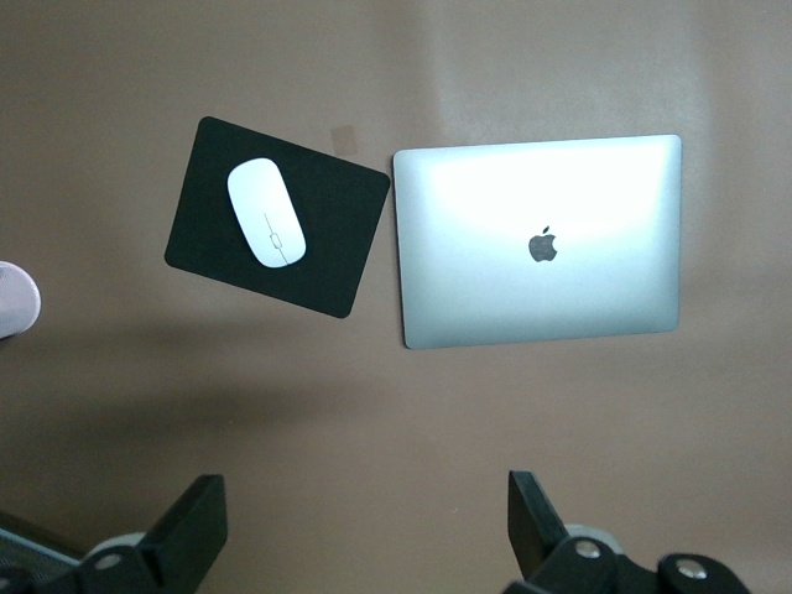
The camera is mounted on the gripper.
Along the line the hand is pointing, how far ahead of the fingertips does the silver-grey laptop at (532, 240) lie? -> 14.0 in
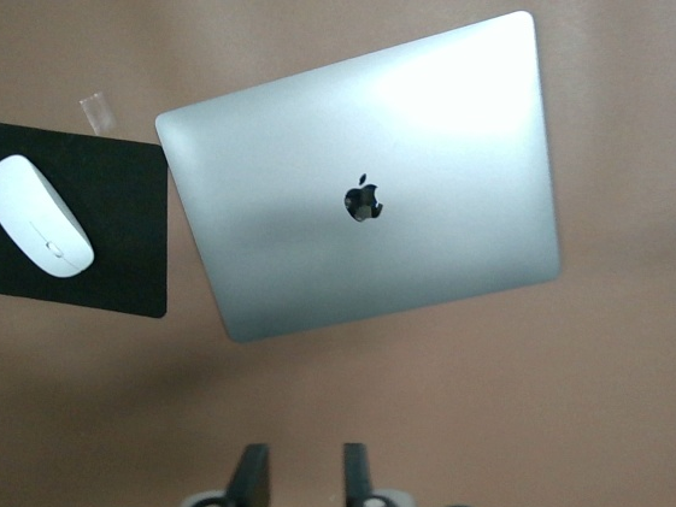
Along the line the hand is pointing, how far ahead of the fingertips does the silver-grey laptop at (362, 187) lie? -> 9.3 in
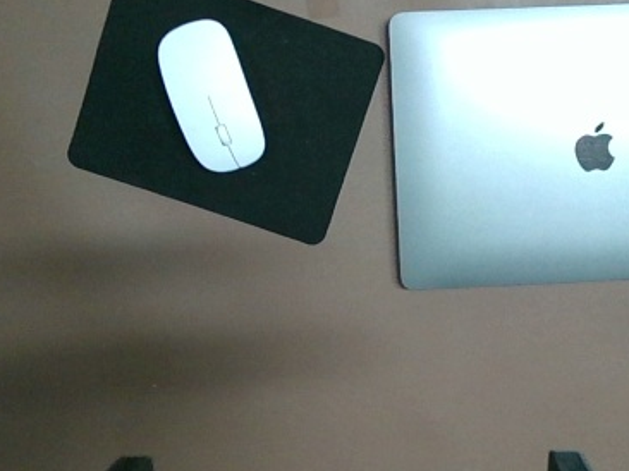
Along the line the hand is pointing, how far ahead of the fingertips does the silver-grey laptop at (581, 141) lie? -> 14.0 in
